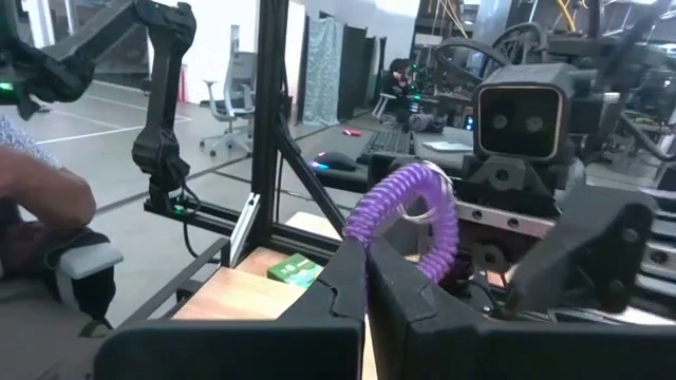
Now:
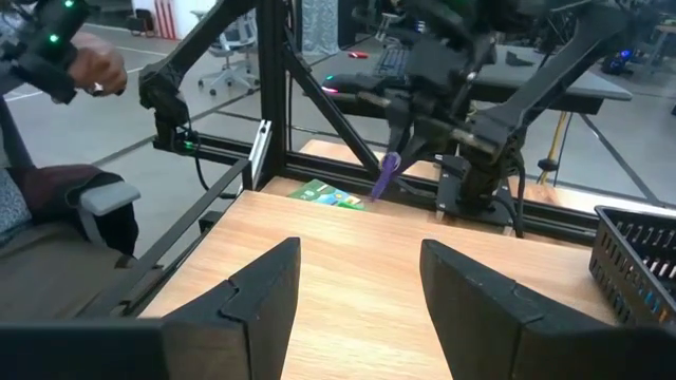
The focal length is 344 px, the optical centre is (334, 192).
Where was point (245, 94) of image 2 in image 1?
[244, 157]
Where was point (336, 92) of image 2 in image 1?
[326, 168]
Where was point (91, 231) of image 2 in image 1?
[65, 294]
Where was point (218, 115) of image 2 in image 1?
[215, 175]
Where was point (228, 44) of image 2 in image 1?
[233, 111]
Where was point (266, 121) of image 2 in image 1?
[255, 194]
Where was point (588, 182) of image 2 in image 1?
hidden
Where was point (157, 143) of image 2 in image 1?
[148, 205]
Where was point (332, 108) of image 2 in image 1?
[318, 187]
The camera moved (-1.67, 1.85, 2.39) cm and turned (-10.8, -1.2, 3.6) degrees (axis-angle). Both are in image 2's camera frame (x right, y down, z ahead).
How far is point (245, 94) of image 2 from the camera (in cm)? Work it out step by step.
Match in image 1: (244, 157)
Lens distortion: small
With the camera's turn undone = (244, 157) rotated by (10.8, 1.2, -3.6) degrees = (244, 96)
Shift in y = 96 - 94 = 2 px, too small to triangulate
Depth ≈ 346.6 cm
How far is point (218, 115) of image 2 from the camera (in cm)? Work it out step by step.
Match in image 1: (215, 175)
Lens distortion: small
With the camera's turn undone = (215, 175) rotated by (10.8, 1.2, -3.6) degrees = (217, 117)
Shift in y = 117 - 115 = 2 px, too small to triangulate
Depth ≈ 295.9 cm
